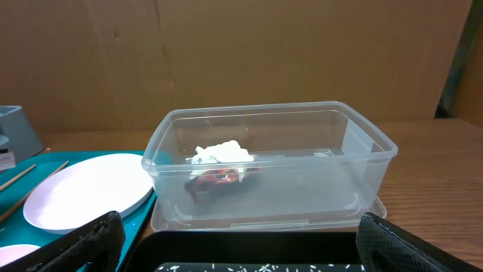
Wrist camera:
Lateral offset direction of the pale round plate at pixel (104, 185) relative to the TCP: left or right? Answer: Left.
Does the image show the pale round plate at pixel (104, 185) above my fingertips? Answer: Yes.
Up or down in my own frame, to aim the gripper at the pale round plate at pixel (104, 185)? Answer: Down.
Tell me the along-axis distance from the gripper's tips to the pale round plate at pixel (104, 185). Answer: 10.4 inches.
